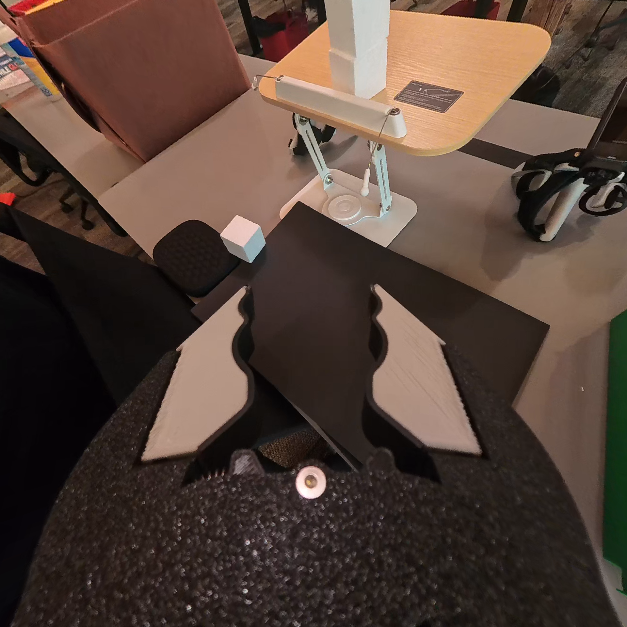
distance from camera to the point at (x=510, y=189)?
About 46 cm.
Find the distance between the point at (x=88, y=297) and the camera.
The depth is 29 cm.
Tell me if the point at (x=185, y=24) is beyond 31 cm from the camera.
Yes
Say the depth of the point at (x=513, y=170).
I'd estimate 47 cm.
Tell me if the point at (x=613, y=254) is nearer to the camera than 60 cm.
Yes
